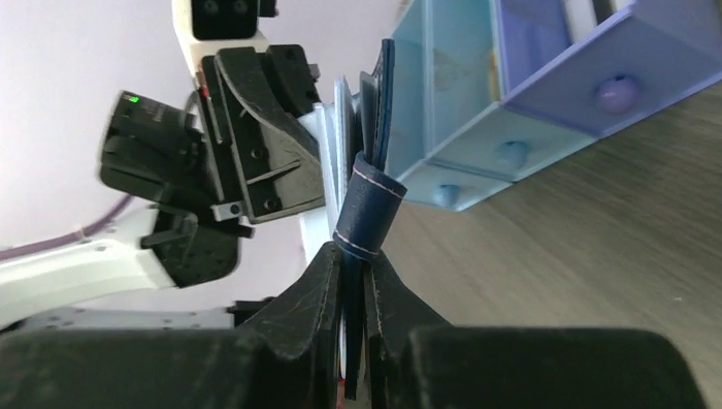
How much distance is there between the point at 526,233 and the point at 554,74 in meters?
0.13

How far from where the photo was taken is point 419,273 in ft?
1.44

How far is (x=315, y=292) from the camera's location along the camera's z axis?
9.8 cm

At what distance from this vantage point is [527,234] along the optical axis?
30.7cm

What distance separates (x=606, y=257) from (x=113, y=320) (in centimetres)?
44.0

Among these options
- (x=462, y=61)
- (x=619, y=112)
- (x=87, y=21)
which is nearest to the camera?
(x=619, y=112)

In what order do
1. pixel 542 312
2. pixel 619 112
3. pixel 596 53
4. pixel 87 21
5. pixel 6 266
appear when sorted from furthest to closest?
1. pixel 87 21
2. pixel 6 266
3. pixel 542 312
4. pixel 619 112
5. pixel 596 53

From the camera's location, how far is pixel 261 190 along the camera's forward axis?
251 mm

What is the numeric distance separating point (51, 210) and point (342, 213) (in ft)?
2.39

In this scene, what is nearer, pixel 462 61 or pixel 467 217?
pixel 462 61

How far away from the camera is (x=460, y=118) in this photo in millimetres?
318

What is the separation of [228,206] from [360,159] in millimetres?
159

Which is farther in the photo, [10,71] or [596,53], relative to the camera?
[10,71]

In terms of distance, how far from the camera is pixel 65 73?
60.8 centimetres

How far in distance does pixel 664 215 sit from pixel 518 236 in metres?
0.10

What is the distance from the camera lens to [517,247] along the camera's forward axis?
0.32 meters

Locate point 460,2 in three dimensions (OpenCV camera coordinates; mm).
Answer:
(79, -160, 353)

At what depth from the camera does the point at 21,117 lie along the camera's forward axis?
24.26 inches

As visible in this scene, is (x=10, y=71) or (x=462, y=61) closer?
(x=462, y=61)

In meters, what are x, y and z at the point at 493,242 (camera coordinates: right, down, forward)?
(0.101, 0.029, 0.341)

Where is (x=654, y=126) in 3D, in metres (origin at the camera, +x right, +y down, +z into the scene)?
(0.155, -0.041, 0.233)

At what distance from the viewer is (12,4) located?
0.56 m

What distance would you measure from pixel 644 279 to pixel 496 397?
23.6cm
